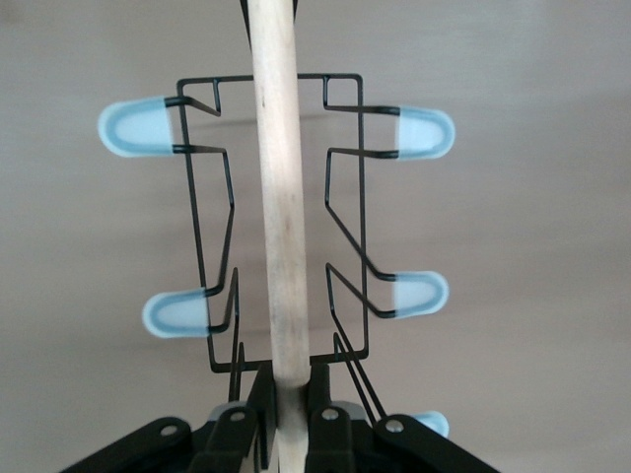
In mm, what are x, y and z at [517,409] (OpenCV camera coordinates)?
(250, 213, 477)

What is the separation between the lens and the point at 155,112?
13.4cm

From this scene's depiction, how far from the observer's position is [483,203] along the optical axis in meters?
0.41

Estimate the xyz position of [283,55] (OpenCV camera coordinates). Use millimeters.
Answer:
(-11, -58, 119)

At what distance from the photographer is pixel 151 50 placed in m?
0.38

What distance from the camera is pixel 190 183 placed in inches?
15.77

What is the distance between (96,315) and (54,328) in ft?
0.19

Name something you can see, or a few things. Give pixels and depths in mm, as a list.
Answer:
- black cup holder (363, 197): 406 mm

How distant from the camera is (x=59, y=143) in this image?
400 mm

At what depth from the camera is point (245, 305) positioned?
44.6 cm

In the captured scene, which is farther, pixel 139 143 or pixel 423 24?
pixel 423 24

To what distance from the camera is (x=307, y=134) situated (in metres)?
0.39

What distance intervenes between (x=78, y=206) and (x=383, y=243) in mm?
339

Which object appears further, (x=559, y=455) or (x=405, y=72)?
(x=559, y=455)

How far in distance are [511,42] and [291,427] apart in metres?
0.40

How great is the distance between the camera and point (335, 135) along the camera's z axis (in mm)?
393

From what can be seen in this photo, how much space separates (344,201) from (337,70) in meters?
0.13
